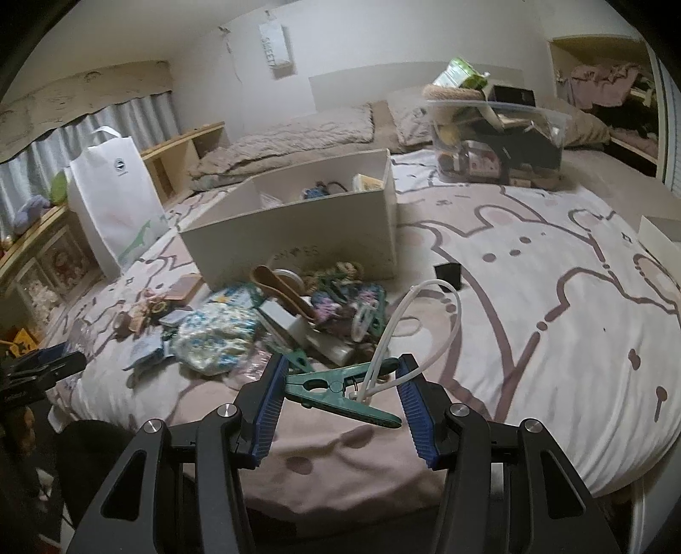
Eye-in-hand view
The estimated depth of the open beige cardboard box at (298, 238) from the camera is 30.9 cm.
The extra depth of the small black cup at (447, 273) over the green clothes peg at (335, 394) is 18.1 cm.
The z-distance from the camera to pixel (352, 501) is 14.6 cm.
